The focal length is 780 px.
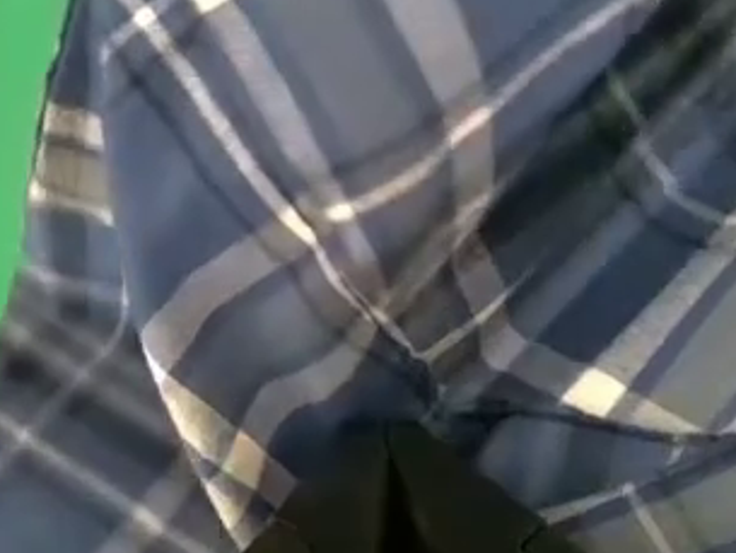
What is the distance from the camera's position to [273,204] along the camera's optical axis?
110 millimetres

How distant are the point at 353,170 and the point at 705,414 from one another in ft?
0.21

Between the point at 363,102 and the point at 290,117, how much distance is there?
0.034ft

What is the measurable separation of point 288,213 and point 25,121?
3.14 inches

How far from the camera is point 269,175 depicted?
0.11 m

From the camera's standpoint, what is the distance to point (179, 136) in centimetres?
10.6

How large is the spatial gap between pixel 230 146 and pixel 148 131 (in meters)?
0.01

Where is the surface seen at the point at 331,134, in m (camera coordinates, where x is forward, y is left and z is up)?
(0.110, 0.005, 0.020)

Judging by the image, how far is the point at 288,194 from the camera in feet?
0.36

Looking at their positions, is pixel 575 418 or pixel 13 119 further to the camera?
pixel 13 119

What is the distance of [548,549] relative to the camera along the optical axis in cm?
6.9

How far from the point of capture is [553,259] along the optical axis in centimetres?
12.8

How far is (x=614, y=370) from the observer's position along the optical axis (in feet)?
0.41

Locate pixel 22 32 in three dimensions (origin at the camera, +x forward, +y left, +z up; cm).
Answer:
(15.5, 7.0, 5.0)

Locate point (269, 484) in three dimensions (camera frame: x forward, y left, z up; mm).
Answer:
(111, 14, -30)

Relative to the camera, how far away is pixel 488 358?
125mm

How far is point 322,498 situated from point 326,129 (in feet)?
0.17

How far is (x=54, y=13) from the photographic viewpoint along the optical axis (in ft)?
0.51
